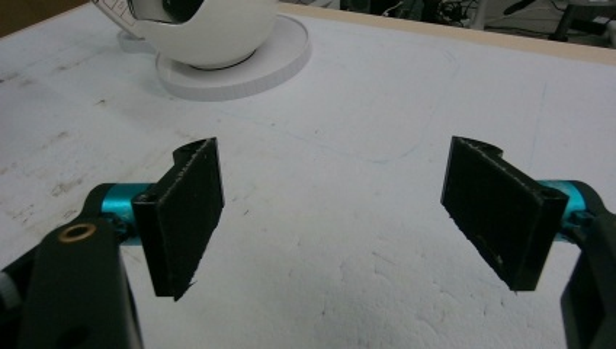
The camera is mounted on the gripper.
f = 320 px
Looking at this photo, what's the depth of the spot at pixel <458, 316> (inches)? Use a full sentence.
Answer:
The camera sees the spot at pixel <458, 316> at a depth of 5.9 in.
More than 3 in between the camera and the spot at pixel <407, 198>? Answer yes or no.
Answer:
Yes.
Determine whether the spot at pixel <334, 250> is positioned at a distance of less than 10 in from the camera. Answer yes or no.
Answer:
Yes.
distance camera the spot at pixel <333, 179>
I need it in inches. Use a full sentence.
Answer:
In this image, the depth of the spot at pixel <333, 179> is roughly 8.5 in.
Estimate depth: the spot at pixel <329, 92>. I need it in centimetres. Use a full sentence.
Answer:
The distance from the camera to the spot at pixel <329, 92> is 28.6 cm.
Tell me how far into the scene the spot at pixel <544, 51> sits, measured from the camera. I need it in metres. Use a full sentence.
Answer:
The distance between the lens and the spot at pixel <544, 51> is 0.301 m.
